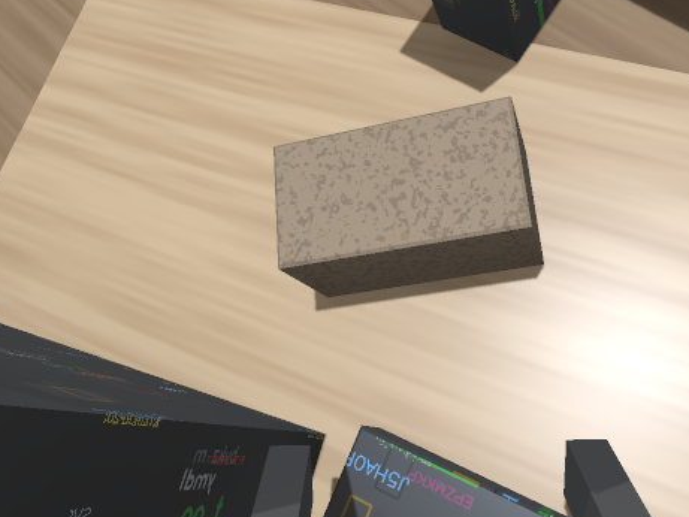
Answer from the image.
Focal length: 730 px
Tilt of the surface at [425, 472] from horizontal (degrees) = 0
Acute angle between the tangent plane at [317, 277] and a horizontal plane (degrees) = 90
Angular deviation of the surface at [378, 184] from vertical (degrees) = 90
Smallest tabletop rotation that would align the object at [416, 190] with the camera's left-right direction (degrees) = 4
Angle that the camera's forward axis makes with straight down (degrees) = 25
